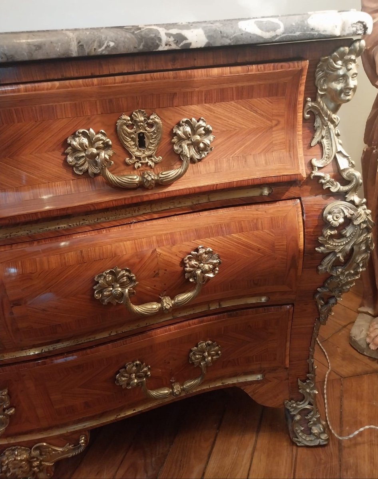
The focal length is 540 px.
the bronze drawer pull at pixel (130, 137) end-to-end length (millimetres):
220
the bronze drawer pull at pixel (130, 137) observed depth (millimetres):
798
